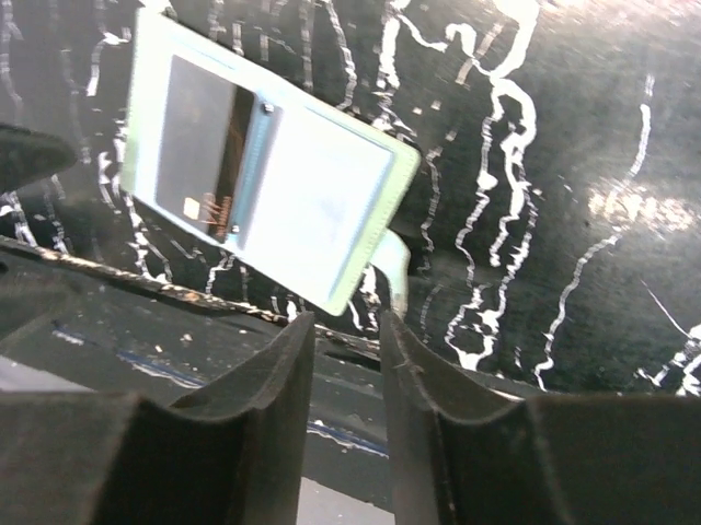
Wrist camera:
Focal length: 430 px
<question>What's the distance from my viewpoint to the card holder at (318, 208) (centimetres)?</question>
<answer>Maybe 21.3 centimetres.</answer>
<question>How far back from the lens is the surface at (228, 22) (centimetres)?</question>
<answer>Depth: 20.3 centimetres.</answer>
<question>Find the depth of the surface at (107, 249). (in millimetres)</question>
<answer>Around 300 millimetres.</answer>
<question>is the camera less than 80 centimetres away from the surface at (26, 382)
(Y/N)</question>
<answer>Y.</answer>
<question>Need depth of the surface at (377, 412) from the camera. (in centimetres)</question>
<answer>Estimated at 27.4 centimetres.</answer>
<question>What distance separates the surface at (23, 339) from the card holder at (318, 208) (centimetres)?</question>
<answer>Around 35.3 centimetres, point to point.</answer>
